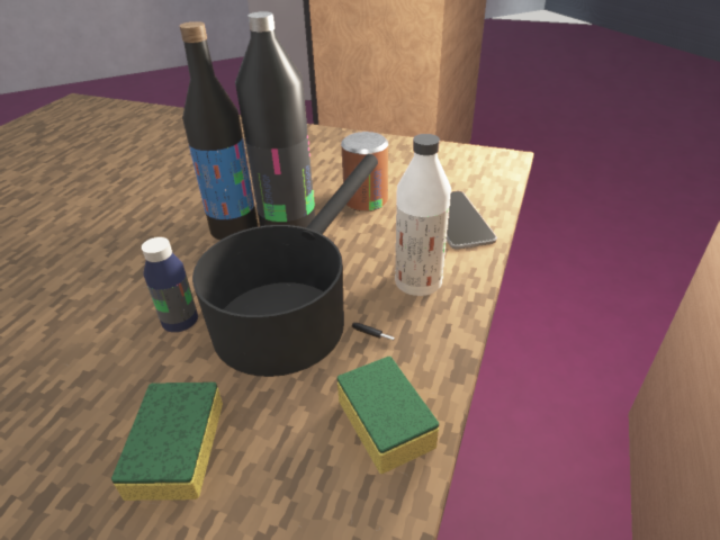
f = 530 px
<question>Quick one: depth of the bottle @ (169, 286)?</question>
<answer>0.611 m or so.</answer>
<question>Quick one: depth of the can @ (377, 180)?</question>
<answer>0.829 m or so.</answer>
<question>Quick one: depth of the sponge @ (169, 442)?</question>
<answer>0.490 m or so.</answer>
